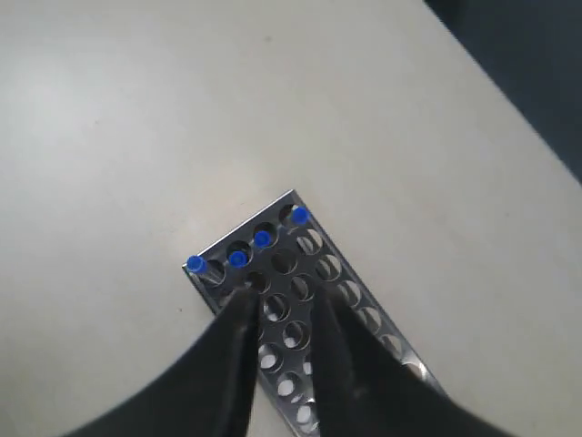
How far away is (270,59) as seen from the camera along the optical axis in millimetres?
495

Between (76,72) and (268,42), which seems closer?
(76,72)

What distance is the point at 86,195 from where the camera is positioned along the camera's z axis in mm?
429

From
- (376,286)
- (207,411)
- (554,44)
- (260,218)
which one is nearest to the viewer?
(207,411)

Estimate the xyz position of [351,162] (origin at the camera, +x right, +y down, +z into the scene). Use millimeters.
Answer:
(65, -40, 479)

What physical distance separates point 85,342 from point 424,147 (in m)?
0.387

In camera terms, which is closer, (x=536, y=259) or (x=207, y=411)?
(x=207, y=411)

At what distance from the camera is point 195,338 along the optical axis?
41.2 centimetres

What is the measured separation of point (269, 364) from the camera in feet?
1.118

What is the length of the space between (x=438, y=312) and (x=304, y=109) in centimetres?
25.2

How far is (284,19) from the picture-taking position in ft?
1.676

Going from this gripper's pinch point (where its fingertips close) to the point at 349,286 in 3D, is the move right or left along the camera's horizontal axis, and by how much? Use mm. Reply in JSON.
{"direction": "right", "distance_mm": 49}

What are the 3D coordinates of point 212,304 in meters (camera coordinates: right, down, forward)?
(-0.059, 0.080, 0.342)

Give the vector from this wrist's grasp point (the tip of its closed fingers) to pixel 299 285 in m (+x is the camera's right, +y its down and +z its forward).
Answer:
(0.008, 0.037, 0.239)

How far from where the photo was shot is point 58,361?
1.279 ft

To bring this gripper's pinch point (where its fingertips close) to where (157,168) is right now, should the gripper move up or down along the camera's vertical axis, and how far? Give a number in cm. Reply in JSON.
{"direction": "up", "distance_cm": 6.2}

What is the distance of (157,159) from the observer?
44.8cm

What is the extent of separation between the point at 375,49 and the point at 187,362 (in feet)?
1.628

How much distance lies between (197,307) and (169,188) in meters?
0.118

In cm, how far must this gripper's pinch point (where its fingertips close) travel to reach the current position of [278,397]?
23.7

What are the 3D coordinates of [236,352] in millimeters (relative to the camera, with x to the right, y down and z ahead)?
(-10, 28, 83)

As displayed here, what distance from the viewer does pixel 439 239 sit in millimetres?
472

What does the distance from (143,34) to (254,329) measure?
0.458 metres

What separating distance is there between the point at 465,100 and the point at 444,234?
161 mm

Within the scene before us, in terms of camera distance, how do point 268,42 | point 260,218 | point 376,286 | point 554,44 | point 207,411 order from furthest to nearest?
point 554,44
point 268,42
point 376,286
point 260,218
point 207,411

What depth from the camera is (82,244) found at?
417 millimetres

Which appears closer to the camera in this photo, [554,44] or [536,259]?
[536,259]
